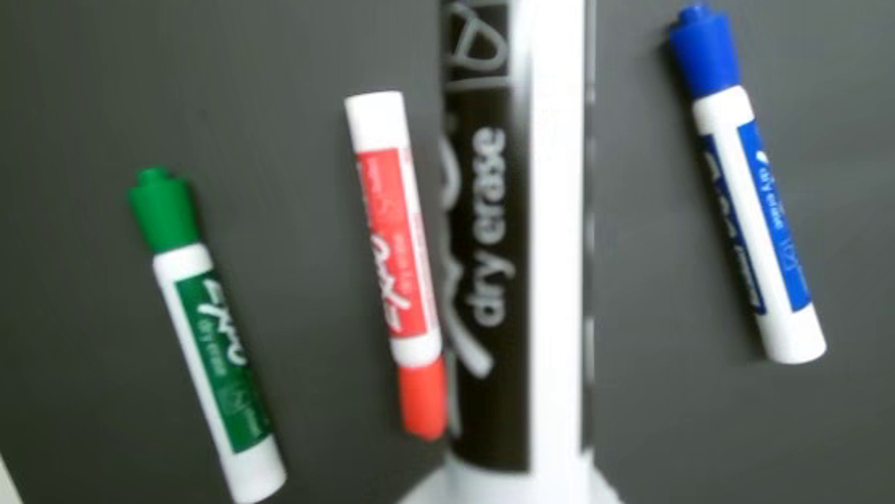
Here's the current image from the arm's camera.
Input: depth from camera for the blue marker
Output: The camera is 17.7cm from the blue marker.
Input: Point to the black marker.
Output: (512, 205)
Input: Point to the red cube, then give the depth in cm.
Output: I don't see a red cube.
